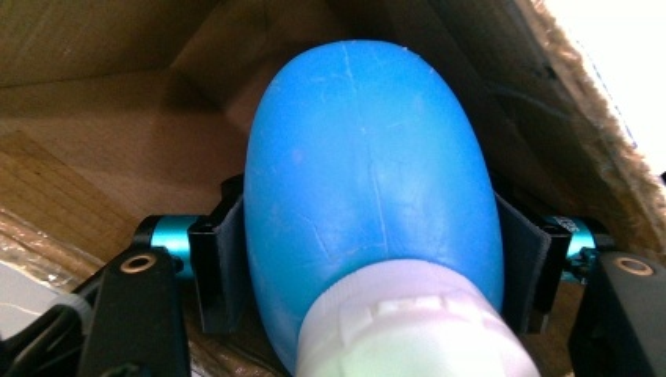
In this image, which is closer: pixel (553, 87) or pixel (128, 183)? pixel (553, 87)
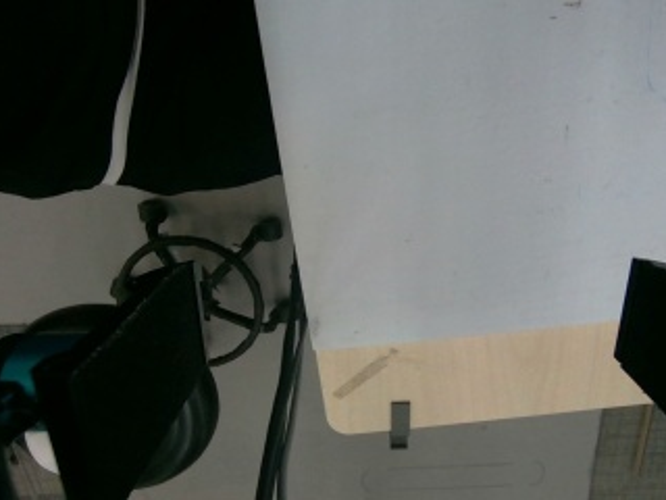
In this image, which is closer: pixel (213, 201) or pixel (465, 207)? pixel (465, 207)
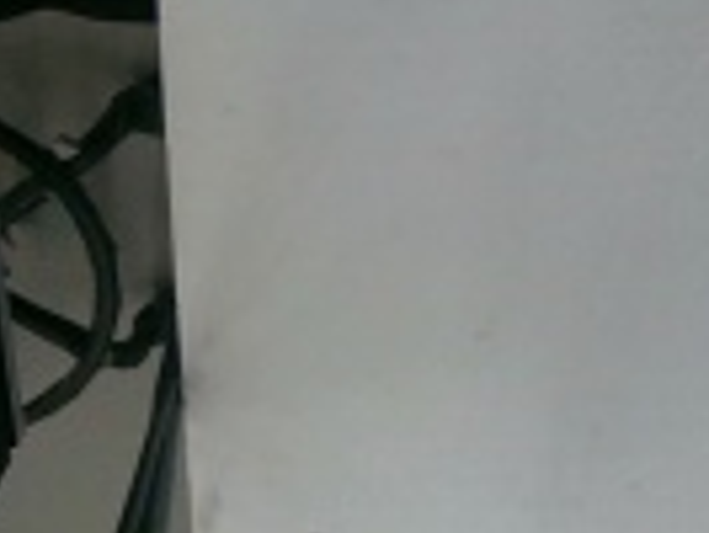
In this image, which is closer: pixel (455, 50) or pixel (301, 466)? pixel (455, 50)
